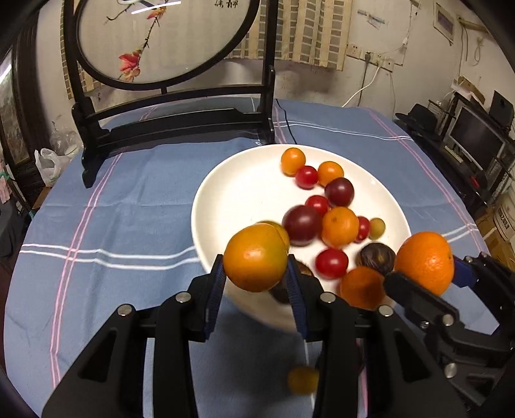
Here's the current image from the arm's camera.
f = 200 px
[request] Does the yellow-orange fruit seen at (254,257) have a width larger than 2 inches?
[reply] No.
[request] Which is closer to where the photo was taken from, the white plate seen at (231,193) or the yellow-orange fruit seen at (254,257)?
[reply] yellow-orange fruit
